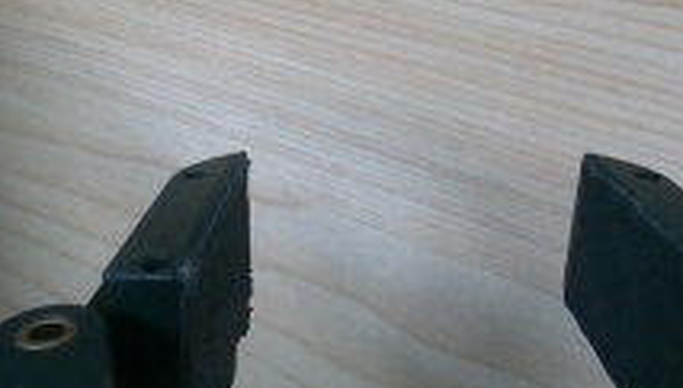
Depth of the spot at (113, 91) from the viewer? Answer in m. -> 0.183 metres.
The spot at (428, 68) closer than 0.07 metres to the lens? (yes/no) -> No.
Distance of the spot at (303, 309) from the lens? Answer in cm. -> 15.0 centimetres.
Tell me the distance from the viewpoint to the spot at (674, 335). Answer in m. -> 0.077 metres.
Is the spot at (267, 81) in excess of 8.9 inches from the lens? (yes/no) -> No.
